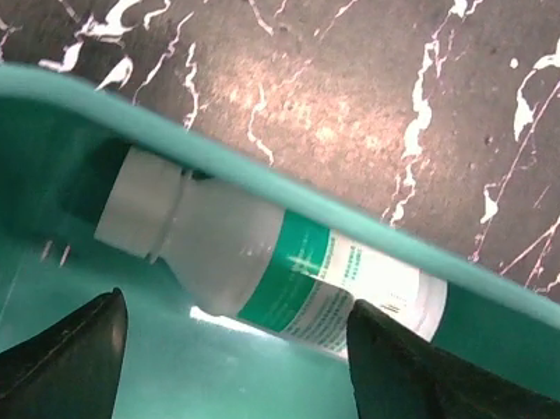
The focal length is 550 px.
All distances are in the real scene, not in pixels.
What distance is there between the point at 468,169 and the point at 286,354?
93 millimetres

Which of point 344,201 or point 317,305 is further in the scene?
point 344,201

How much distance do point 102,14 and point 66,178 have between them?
5.2cm

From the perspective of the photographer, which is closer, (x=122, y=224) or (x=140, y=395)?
(x=122, y=224)

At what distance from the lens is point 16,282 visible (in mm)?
175

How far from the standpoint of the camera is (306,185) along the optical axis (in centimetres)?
19.0

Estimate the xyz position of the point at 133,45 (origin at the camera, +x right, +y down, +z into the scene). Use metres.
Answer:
(-0.046, -0.051, 0.172)

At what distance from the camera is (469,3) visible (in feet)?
0.625

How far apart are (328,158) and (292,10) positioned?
49 mm

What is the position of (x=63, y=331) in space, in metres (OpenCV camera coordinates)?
(-0.046, 0.026, 0.111)

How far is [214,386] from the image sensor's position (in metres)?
0.196

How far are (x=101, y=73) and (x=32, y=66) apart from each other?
21 mm

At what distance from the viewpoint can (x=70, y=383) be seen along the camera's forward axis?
10.1cm

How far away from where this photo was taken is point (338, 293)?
15.1 cm

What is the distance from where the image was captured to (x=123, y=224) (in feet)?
0.479

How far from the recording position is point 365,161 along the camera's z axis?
0.194m

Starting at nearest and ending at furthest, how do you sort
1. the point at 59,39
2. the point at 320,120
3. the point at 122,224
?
the point at 122,224
the point at 59,39
the point at 320,120

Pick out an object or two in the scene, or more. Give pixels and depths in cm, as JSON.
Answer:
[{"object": "green label", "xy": [285, 271], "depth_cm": 14.6}]
